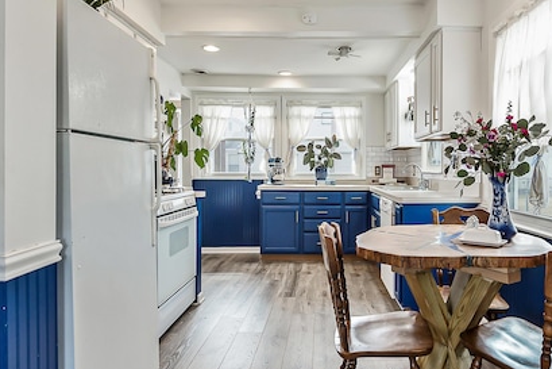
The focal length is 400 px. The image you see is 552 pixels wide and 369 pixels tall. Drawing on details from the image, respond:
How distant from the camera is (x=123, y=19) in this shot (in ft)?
9.43

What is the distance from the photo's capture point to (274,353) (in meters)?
2.47

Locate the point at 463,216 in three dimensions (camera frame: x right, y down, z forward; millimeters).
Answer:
(1198, 207, 2401)

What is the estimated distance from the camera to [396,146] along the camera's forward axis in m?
4.95

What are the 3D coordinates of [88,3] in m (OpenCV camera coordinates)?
(-0.74, -0.73, 1.73)

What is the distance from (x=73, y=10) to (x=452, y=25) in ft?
8.15

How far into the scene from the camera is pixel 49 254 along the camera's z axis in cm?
141

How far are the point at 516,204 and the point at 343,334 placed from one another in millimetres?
1638

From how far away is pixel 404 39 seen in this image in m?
3.69

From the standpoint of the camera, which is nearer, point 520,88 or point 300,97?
point 520,88

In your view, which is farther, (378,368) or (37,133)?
(378,368)

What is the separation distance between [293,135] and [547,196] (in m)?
4.01

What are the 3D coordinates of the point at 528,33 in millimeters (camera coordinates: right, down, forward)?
(1469, -882, 2130)

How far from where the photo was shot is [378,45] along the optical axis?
13.1 feet

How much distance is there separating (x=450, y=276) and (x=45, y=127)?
2287mm

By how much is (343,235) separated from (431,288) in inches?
132

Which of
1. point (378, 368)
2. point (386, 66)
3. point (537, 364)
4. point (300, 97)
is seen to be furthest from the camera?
point (300, 97)

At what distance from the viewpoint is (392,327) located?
1635 mm

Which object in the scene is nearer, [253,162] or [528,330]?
[528,330]

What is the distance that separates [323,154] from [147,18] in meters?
3.01

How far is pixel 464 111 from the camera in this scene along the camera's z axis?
288 centimetres

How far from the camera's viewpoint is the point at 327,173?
18.2ft

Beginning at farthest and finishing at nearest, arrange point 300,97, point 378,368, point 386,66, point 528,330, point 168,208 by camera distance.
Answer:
1. point 300,97
2. point 386,66
3. point 168,208
4. point 378,368
5. point 528,330
